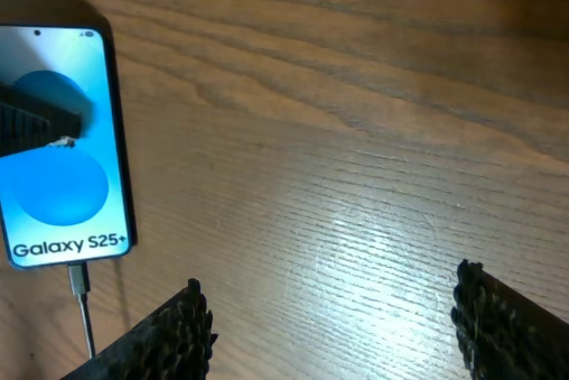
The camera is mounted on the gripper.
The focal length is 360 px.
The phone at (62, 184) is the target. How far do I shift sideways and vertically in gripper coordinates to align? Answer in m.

left 0.173; down 0.034

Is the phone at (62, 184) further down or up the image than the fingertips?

up

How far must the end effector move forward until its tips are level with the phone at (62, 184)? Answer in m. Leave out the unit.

0.144

